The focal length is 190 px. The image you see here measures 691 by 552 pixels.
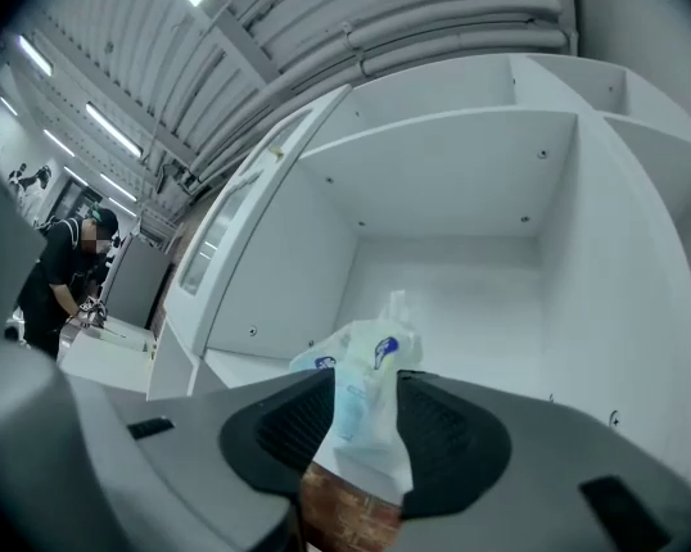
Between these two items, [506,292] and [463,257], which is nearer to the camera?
[506,292]

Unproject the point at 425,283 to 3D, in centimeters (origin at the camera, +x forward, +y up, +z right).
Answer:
(34.2, -1.3, 14.9)

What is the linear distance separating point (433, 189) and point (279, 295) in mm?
288

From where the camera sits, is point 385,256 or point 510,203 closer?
point 510,203

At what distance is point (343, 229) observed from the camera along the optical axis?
1.349 feet

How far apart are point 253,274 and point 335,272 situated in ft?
0.594

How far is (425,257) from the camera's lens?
1.185ft

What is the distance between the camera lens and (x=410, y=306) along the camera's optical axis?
0.340 metres

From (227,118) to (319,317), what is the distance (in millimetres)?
2343

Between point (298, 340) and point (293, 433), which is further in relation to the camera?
point (298, 340)

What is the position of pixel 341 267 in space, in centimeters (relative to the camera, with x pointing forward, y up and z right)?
(41.4, 1.8, -1.0)

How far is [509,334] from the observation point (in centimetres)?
23.5

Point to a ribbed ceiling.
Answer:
(374, 0)

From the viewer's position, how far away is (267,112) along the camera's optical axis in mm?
1148

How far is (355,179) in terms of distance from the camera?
0.298 m

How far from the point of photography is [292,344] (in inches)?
12.44

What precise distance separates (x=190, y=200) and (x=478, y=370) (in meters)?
4.039

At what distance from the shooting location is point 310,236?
1.102ft
